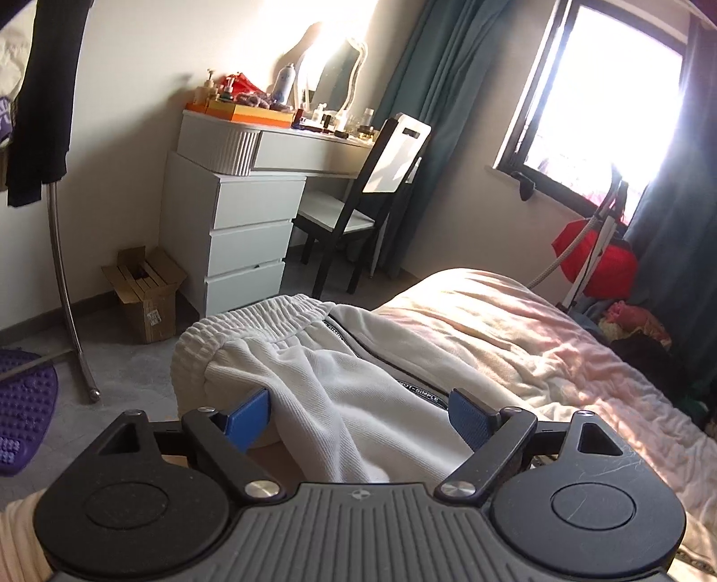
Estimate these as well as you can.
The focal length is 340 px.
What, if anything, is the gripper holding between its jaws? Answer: Nothing; its jaws are open
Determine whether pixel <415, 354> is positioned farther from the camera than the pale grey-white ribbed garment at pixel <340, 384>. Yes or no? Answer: yes
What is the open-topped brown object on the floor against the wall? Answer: It is an open cardboard box.
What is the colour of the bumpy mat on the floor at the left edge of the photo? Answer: Purple
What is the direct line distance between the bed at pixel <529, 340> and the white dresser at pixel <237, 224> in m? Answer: I'd say 0.919 m.
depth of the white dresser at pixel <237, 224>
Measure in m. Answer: 1.020 m from the camera.
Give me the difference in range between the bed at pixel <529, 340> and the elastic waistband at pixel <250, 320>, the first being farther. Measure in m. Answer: Roughly 0.258 m farther from the camera.
